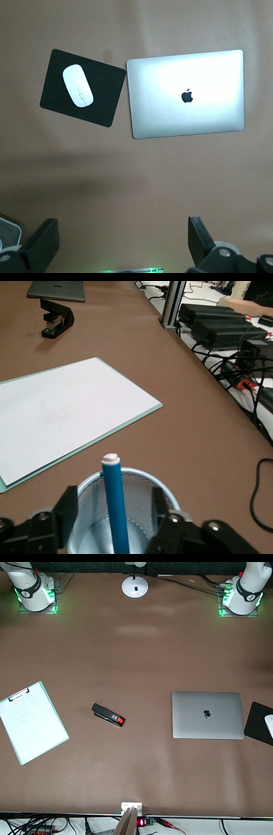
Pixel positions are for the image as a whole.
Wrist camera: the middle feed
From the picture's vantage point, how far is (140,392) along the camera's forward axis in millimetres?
457

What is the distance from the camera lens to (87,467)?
0.993 ft

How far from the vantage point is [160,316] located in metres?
0.873

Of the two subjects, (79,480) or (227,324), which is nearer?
(79,480)

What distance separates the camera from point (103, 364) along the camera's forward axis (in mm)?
520

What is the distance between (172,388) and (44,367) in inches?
11.15

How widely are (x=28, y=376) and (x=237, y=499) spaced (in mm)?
427

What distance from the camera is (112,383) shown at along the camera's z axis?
0.465 meters

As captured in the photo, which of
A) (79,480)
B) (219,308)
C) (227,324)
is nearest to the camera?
(79,480)

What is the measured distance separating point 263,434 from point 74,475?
0.369m

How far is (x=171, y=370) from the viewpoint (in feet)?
1.822

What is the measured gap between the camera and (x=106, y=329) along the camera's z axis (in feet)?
2.252

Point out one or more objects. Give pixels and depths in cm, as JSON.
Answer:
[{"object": "cup", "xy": [138, 479], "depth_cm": 19.8}, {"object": "marker", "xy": [116, 509], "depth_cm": 17.5}]

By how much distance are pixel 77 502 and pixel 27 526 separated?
45 mm

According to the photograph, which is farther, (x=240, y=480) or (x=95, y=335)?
(x=95, y=335)

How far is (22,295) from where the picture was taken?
0.811 m

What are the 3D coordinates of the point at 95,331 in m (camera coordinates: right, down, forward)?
(-0.123, -0.261, 0.661)

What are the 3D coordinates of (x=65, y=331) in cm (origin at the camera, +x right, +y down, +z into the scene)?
(-20.4, -24.8, 62.6)
